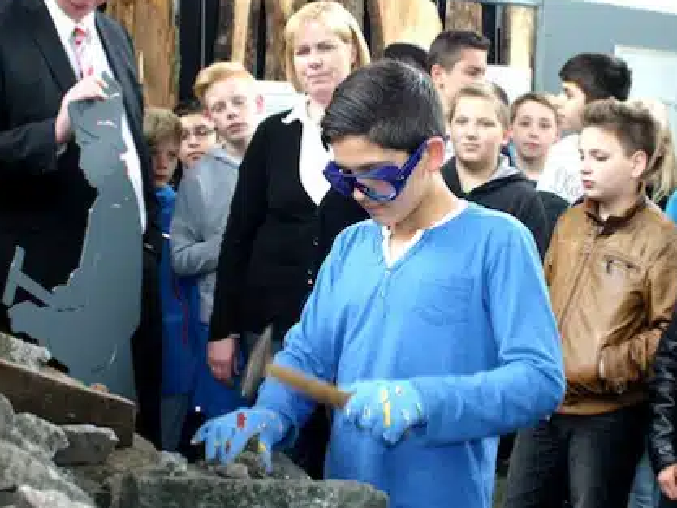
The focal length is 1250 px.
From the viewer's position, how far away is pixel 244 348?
3917 mm

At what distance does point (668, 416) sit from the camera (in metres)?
3.37

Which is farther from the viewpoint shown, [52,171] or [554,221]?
[554,221]

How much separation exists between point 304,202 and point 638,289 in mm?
1015

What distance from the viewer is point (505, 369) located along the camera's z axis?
2.24 m

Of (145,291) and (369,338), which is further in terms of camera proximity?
(145,291)

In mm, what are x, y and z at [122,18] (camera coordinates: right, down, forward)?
(-997, -1087, 5813)

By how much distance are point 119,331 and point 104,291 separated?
12 centimetres

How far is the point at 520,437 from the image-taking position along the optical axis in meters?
3.78

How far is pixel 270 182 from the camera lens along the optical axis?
378cm

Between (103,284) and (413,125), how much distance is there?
1.46 m

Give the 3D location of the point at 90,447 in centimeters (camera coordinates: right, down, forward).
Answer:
(-48, 38, 247)

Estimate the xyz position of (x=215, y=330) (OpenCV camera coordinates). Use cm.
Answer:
(-38, 24, 392)

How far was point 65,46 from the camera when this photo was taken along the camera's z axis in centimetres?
371

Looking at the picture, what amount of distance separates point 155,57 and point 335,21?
2.37m

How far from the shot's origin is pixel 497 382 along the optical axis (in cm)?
222

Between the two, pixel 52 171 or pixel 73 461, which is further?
pixel 52 171

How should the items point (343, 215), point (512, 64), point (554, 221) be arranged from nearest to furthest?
point (343, 215) → point (554, 221) → point (512, 64)

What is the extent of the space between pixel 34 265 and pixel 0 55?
0.61m

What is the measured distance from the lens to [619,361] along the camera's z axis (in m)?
3.59

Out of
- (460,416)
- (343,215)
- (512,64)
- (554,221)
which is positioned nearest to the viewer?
(460,416)

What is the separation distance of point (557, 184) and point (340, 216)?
180 centimetres

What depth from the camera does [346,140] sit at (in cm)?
239
